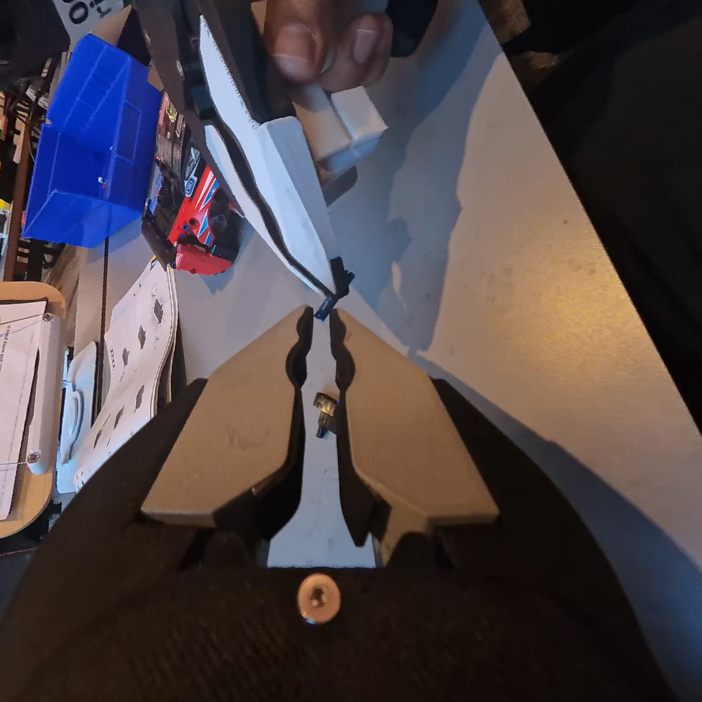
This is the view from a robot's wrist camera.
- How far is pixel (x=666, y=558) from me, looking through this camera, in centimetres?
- Depth: 12.3 centimetres.
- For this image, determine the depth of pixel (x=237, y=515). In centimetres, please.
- I'd say 6.4 centimetres.
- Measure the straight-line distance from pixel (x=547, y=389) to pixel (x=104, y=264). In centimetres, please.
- Around 67.9 centimetres.
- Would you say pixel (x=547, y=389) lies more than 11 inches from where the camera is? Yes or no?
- No
